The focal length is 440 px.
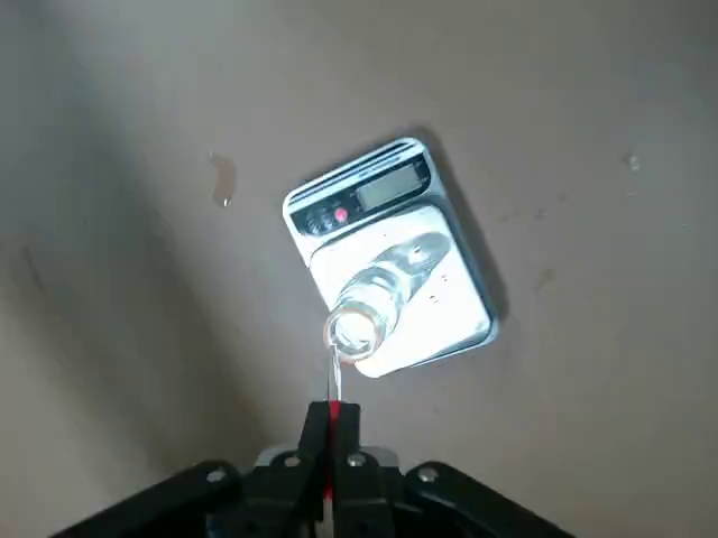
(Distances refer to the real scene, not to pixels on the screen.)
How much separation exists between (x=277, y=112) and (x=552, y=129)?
0.812 feet

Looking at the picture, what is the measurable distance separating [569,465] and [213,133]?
0.499 metres

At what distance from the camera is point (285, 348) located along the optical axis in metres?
0.486

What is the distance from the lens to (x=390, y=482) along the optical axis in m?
0.106

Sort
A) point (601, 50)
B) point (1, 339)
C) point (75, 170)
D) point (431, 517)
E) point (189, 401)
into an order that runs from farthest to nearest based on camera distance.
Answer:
point (1, 339)
point (189, 401)
point (75, 170)
point (601, 50)
point (431, 517)

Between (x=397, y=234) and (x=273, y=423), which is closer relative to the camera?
(x=397, y=234)

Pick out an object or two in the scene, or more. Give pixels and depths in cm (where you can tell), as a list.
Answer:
- scale (388, 258): 39.6 cm
- red-topped dropper (333, 407): 14.3 cm
- glass bottle (362, 309)

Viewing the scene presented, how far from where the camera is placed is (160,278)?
498mm

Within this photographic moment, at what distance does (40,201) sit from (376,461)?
564 mm

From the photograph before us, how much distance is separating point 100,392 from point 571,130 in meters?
0.630

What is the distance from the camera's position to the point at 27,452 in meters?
0.643

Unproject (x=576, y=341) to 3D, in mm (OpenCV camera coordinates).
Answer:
(205, 67, 411)

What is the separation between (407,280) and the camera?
0.396 m

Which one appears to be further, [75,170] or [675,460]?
[75,170]

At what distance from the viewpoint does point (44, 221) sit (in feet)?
1.684

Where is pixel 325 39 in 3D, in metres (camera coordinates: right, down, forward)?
(-0.031, -0.206, 0.384)

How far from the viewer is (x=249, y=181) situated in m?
0.438

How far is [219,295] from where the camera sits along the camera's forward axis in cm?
48.6
